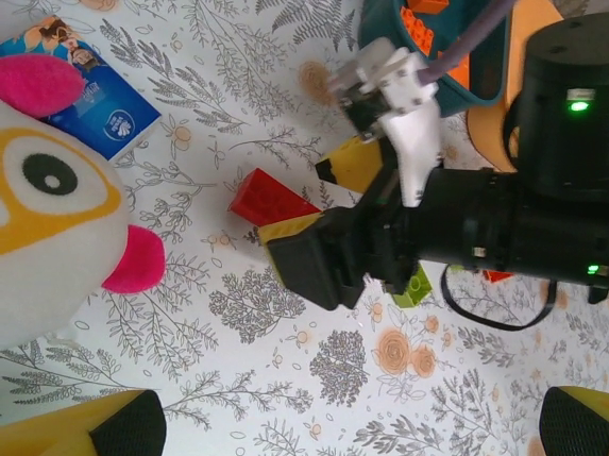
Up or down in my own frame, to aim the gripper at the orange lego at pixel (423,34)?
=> up
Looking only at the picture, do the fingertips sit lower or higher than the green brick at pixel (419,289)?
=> Lower.
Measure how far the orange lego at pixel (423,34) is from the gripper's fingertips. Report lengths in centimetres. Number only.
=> 44.2
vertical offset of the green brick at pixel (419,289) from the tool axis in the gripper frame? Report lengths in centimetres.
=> 12.2 down
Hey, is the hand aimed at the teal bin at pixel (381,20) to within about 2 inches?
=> No.
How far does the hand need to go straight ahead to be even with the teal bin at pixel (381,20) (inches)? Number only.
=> 14.1
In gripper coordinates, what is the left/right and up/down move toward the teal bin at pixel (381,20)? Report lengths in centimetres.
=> 3.1 right, then 10.1 up
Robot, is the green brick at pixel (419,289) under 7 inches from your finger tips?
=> No.
